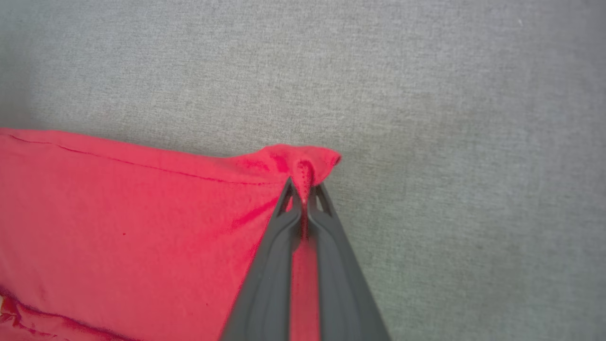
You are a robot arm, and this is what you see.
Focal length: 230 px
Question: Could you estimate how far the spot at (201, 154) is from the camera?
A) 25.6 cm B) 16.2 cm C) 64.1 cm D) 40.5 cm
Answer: B)

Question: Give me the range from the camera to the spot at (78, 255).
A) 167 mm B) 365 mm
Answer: A)

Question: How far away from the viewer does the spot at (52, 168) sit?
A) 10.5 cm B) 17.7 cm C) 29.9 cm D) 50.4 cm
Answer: B)

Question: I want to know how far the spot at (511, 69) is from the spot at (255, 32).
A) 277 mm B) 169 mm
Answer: B)

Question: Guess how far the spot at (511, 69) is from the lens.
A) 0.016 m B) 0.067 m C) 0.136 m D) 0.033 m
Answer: C)

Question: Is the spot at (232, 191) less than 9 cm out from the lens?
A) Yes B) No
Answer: B)

